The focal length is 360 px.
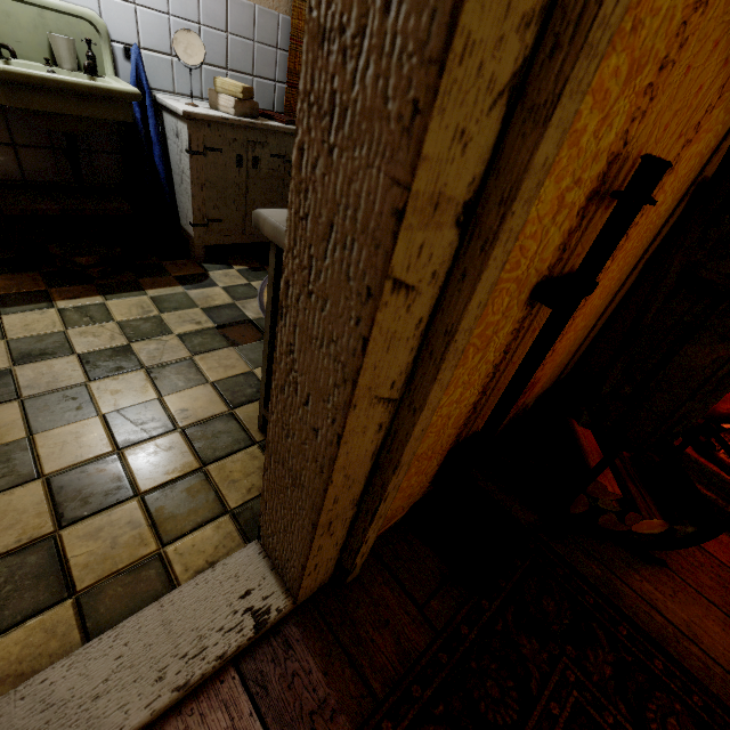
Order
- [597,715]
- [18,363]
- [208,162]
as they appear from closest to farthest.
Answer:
[597,715] → [18,363] → [208,162]

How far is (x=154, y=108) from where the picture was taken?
220 centimetres

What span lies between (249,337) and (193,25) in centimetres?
192

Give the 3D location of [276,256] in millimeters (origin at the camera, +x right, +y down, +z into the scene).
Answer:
(-257, -317, 1061)

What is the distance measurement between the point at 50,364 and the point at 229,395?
74 centimetres

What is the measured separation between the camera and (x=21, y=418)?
132 centimetres

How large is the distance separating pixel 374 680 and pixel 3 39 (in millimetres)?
3080

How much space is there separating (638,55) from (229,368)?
5.54 feet

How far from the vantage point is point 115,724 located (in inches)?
30.6

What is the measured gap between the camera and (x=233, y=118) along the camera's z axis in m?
2.15

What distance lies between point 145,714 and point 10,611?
0.44 metres

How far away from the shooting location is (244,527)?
3.91ft

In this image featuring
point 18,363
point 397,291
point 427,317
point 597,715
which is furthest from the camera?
point 18,363

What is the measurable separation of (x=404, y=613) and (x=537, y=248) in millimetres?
1070

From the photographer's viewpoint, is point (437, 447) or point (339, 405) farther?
point (437, 447)

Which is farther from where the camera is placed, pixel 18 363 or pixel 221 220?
pixel 221 220

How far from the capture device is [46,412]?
1.36 metres

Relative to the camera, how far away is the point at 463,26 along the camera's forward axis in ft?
1.02

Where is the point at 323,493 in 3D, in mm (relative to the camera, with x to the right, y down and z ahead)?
(-82, 253, 720)

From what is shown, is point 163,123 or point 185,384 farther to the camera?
point 163,123

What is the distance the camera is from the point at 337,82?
1.37ft

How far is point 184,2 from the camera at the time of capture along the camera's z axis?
6.92 feet

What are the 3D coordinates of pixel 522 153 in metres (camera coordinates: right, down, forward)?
(0.19, -0.25, 0.43)
